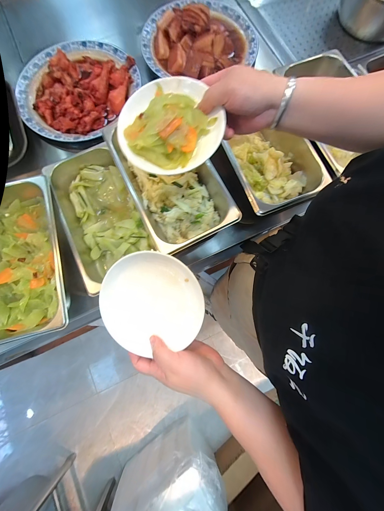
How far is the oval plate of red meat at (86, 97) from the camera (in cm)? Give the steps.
Edges: (16, 85), (141, 85)
True size ≈ 35.8 cm
Size in pixels = 141 - 16 = 125 px
Focal length ≈ 190 px
Distance from the camera = focal length × true size / size in pixels = 190 × 35.8 / 125 = 54.4 cm
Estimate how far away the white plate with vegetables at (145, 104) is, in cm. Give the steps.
Edges: (117, 126), (226, 126)
True size ≈ 14.9 cm
Size in pixels = 226 - 117 = 109 px
Distance from the camera = focal length × true size / size in pixels = 190 × 14.9 / 109 = 26.0 cm
